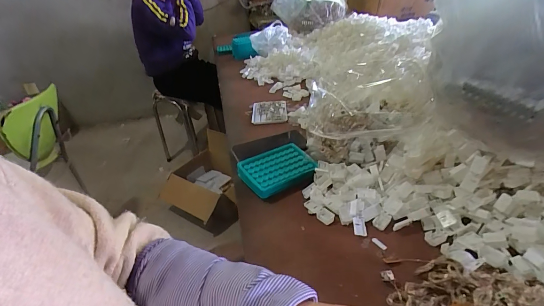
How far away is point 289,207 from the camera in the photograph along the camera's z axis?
0.531 metres

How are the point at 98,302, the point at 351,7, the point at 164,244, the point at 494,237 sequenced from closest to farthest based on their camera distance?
the point at 98,302, the point at 164,244, the point at 494,237, the point at 351,7

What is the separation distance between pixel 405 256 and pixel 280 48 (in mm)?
1085

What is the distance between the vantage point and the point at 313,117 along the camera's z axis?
0.592 m

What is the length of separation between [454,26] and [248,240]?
463 millimetres

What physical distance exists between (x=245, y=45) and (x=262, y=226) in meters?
1.083

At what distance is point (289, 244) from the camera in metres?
0.474

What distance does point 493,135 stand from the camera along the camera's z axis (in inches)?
17.70

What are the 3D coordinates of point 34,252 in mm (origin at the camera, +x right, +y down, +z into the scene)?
(-159, 67, 206)

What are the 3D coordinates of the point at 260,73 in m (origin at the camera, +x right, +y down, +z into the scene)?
(-0.044, -0.301, 1.168)

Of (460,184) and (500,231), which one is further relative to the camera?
(460,184)

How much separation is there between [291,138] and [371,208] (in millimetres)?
310

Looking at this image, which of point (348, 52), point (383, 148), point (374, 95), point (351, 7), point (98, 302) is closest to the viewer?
point (98, 302)

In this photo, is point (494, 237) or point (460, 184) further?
point (460, 184)

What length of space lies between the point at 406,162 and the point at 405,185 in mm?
38

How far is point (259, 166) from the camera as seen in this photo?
59.4 centimetres

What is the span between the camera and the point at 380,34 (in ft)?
3.668

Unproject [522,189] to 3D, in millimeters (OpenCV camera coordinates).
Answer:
(368, 54, 453)

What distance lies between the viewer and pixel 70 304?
205 mm

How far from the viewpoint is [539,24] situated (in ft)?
1.161

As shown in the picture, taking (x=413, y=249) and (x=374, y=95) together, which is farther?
(x=374, y=95)

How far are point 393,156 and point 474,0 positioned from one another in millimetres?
253

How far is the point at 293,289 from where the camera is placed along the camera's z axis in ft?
0.835
